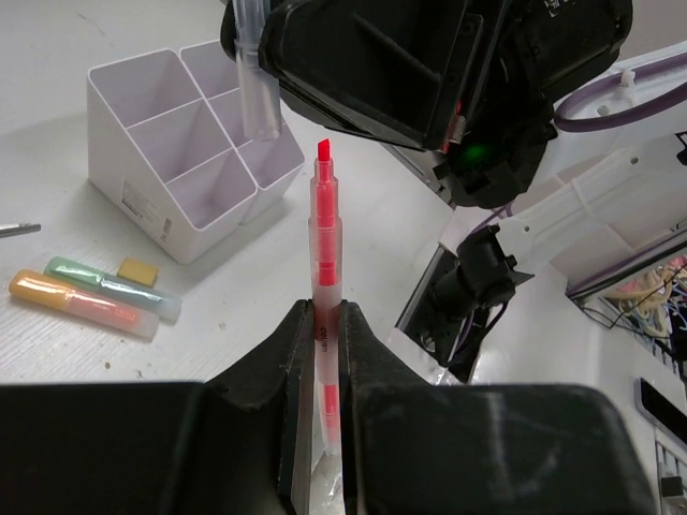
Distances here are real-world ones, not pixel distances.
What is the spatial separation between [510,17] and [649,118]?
16.2cm

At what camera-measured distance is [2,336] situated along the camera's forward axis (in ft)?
1.087

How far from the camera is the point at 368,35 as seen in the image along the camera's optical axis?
0.417 ft

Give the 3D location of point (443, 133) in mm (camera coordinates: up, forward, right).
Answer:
(49, 157, 37)

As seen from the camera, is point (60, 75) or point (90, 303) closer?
point (90, 303)

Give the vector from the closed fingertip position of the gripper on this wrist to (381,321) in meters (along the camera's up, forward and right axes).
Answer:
(-0.058, 0.391, 0.051)

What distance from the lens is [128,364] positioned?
0.366 metres

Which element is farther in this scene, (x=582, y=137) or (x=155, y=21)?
(x=155, y=21)

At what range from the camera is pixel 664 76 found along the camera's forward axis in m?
0.288

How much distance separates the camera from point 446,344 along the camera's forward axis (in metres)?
0.572

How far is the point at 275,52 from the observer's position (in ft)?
0.322

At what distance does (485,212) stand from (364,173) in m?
0.274

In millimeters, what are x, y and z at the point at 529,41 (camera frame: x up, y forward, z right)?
(115, 215, 95)

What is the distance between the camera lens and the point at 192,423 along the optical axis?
0.037 m

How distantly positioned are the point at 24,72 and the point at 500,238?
57.3cm

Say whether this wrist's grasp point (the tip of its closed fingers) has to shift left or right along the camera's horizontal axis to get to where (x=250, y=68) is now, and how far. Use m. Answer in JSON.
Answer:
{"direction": "left", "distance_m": 0.018}

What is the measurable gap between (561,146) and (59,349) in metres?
0.422

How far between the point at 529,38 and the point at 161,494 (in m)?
0.251

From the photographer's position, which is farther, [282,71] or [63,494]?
[282,71]

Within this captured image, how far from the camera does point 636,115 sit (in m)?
0.277

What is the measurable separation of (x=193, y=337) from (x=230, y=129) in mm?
255

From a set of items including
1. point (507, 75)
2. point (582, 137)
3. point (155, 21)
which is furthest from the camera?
point (155, 21)

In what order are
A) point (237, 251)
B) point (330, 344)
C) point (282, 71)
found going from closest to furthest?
point (282, 71), point (330, 344), point (237, 251)

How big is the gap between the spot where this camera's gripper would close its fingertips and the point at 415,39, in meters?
0.103

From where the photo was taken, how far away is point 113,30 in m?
0.566

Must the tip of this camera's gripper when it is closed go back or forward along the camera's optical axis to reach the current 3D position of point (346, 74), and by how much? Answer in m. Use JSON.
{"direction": "back", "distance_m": 0.028}

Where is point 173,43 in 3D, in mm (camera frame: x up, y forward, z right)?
(326, 615, -256)
